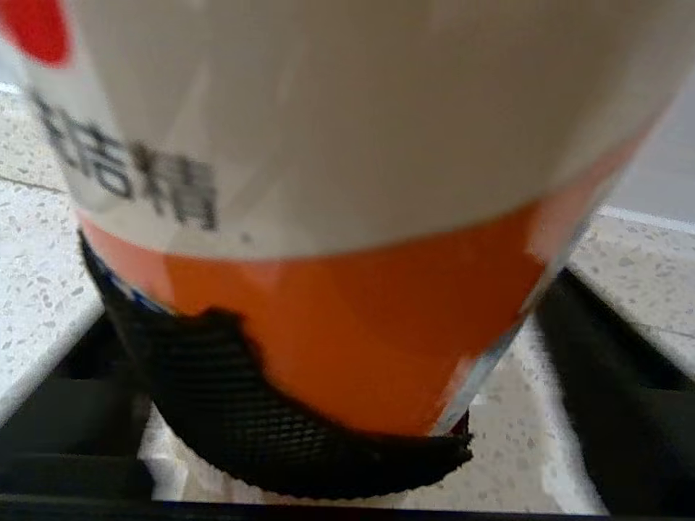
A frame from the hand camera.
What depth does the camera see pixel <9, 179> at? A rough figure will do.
about 0.21 m
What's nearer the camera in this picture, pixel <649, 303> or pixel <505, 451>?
pixel <505, 451>
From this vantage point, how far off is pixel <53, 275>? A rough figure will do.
about 0.19 m
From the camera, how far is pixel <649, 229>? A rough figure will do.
about 0.22 m
